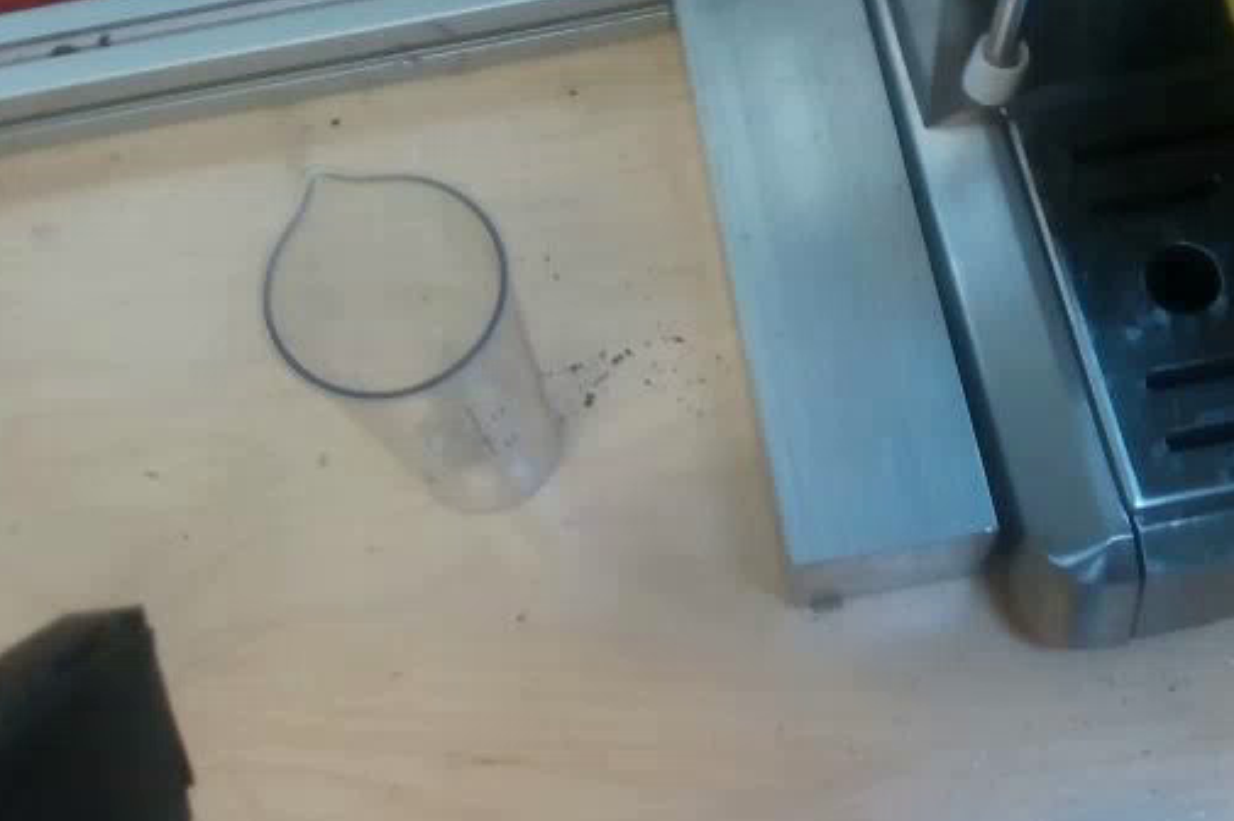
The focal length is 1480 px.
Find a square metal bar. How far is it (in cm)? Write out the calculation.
Location: (832, 272)
Opposite edges: (709, 170), (896, 131)
Size in the image = sqrt((896 - 709)^2 + (170 - 131)^2) = 191 px
True size: about 5.0 cm
Distance = focal length * true size / size in the image = 1480 * 5.0 / 191 = 38.7 cm
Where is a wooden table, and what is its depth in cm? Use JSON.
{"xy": [208, 565], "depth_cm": 41.1}
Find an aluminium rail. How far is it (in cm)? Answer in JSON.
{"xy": [282, 15], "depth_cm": 44.6}
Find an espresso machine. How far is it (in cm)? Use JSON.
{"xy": [1064, 541], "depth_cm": 34.7}
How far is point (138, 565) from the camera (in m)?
0.412
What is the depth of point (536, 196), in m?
0.450
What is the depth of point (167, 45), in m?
0.441
